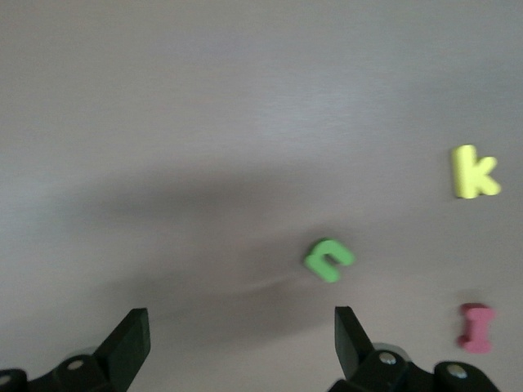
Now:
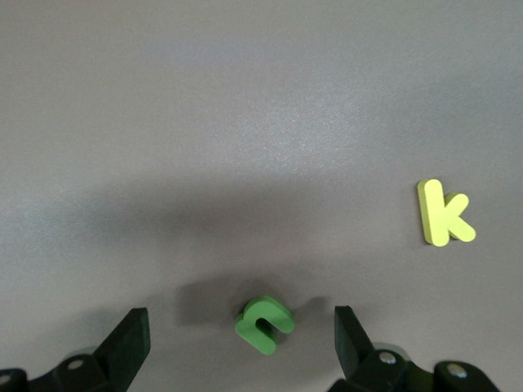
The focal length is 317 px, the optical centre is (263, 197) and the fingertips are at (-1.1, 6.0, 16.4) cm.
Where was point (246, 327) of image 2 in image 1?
[315, 260]
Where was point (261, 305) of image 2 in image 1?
[326, 243]
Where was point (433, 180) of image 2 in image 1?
[466, 146]
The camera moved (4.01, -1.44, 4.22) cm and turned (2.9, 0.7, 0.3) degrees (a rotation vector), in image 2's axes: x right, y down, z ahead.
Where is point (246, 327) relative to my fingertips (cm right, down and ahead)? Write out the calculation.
In image 1: (315, 260)
Lens distortion: small
Without the rotation = (315, 260) rotated by (-2.9, -0.7, -0.3) degrees = (312, 276)
Parallax in x = 312 - 246 = 66 px
Pixels from centre = 312 - 263 = 49 px
Depth = (focal length * move right - pixels from centre * move ahead) / parallax = (317 * 4.01 - 49 * 4.22) / 66 = (1271.17 - 206.78) / 66 = 1064.39 / 66 = 16.1 cm
Right of the camera = (x - centre x) * depth / focal length = (246 - 263) * 16.1 / 317 = -0.9 cm
Down from the camera = (y - centre y) * depth / focal length = (327 - 197) * 16.1 / 317 = 6.6 cm
Offset = (right, down, depth) - fingertips = (-0.9, 6.6, 16.1) - (-1.1, 6.0, 16.4) = (0.2, 0.6, -0.3) cm
If I closed now, would that point be between the fingertips? yes
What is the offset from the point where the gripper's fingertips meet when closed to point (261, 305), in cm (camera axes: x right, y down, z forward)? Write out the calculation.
In image 1: (326, 243)
Lens distortion: small
Without the rotation = (326, 243) rotated by (-2.9, -0.7, -0.3) degrees = (323, 259)
Parallax in x = 323 - 261 = 62 px
Pixels from centre = 323 - 263 = 60 px
Depth = (focal length * move right - pixels from centre * move ahead) / parallax = (317 * 4.01 - 60 * 4.22) / 62 = (1271.17 - 253.2) / 62 = 1017.97 / 62 = 16.4 cm
Right of the camera = (x - centre x) * depth / focal length = (261 - 263) * 16.4 / 317 = -0.1 cm
Down from the camera = (y - centre y) * depth / focal length = (305 - 197) * 16.4 / 317 = 5.6 cm
Offset = (right, down, depth) - fingertips = (-0.1, 5.6, 16.4) - (-1.1, 6.0, 16.4) = (1.0, -0.4, 0.0) cm
If I closed now, would that point be between the fingertips? yes
